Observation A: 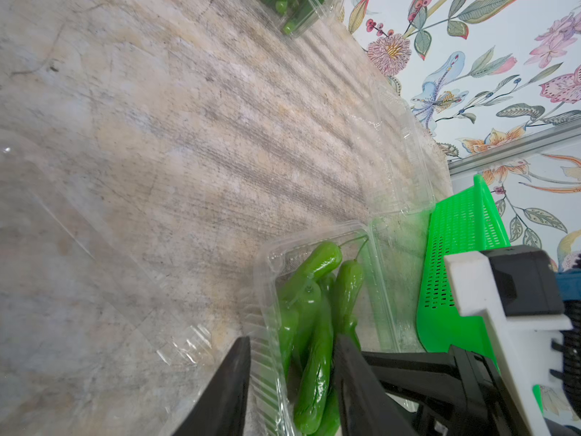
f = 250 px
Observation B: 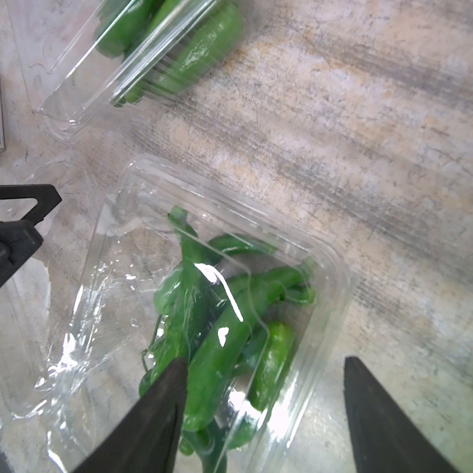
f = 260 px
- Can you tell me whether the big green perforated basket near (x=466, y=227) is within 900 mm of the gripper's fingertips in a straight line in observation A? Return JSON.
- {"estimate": true}
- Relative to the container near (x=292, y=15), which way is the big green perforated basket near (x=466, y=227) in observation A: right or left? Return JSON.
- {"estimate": "right"}
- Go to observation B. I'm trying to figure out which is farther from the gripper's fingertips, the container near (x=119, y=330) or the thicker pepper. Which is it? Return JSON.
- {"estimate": "container"}
